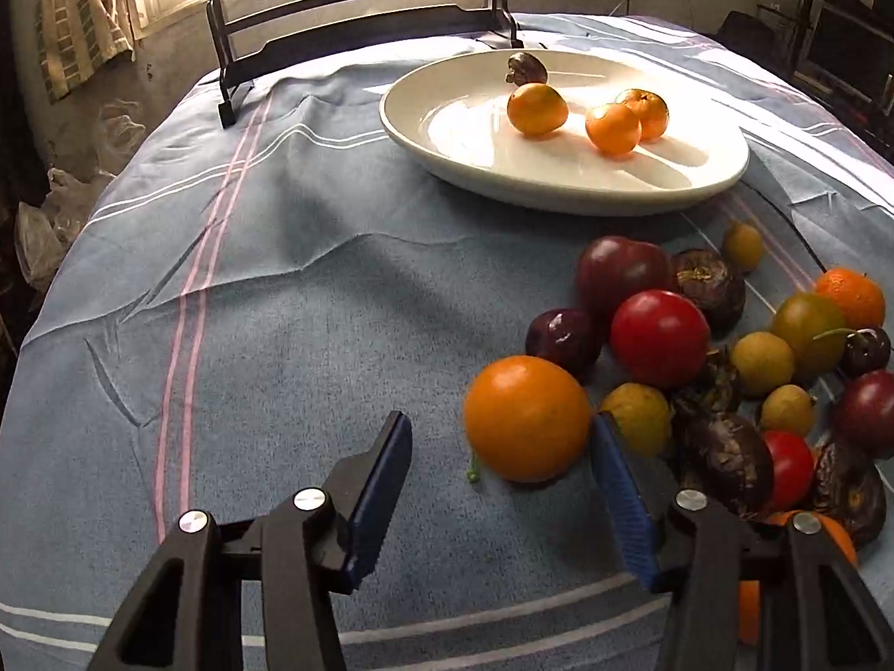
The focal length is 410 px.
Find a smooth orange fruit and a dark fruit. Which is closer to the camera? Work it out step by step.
Smooth orange fruit: pixel (528, 416), depth: about 10.5 cm
Dark fruit: pixel (564, 337), depth: about 13.5 cm
Comparison: 10.5 < 13.5
Closer: smooth orange fruit
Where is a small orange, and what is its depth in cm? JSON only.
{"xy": [850, 289], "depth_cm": 14.5}
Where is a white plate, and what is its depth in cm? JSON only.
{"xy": [445, 111], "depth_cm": 28.0}
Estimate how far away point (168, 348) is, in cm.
15.4
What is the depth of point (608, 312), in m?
0.15
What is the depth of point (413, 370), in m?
0.15
